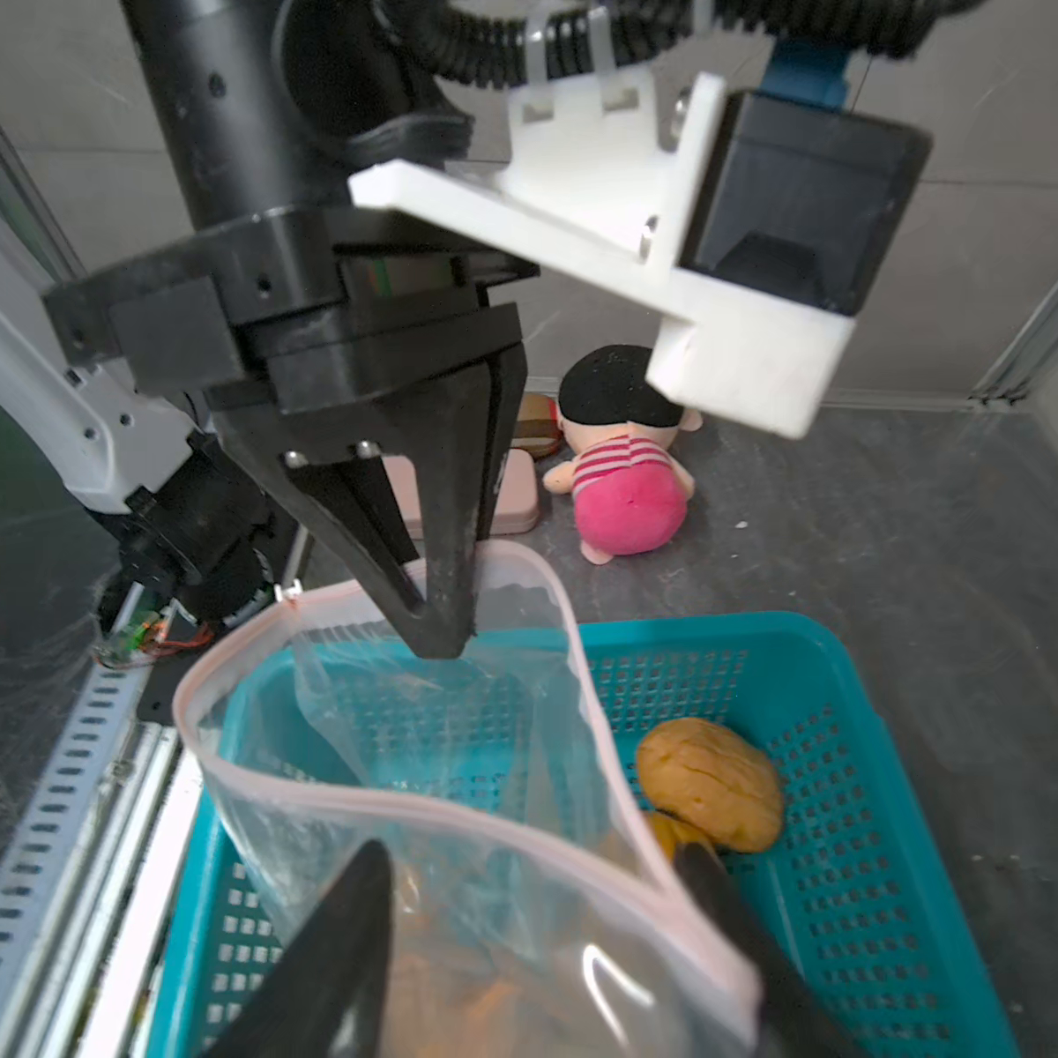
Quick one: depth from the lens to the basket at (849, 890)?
31.3 centimetres
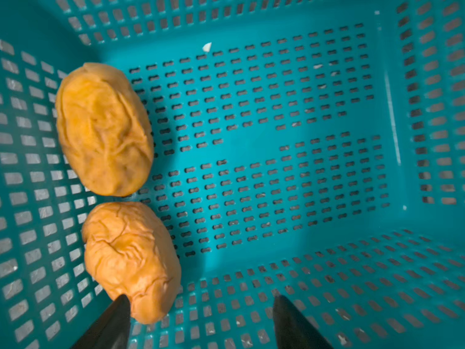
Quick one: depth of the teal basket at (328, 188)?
20.0 centimetres
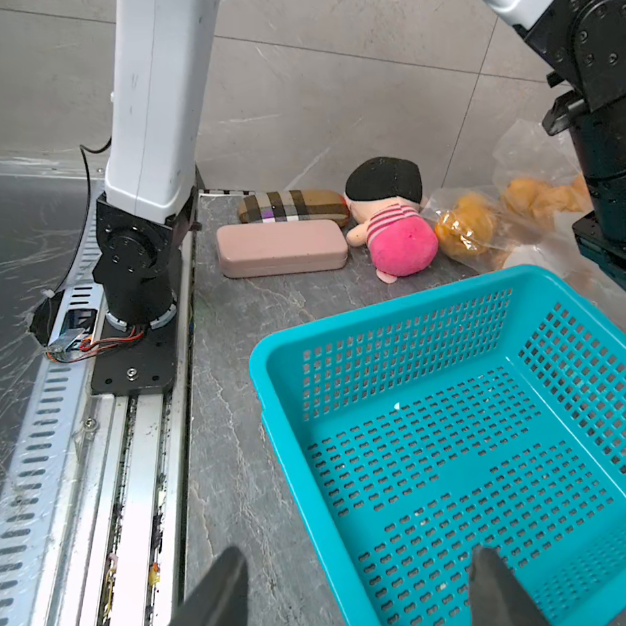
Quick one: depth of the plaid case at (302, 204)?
62.8 centimetres
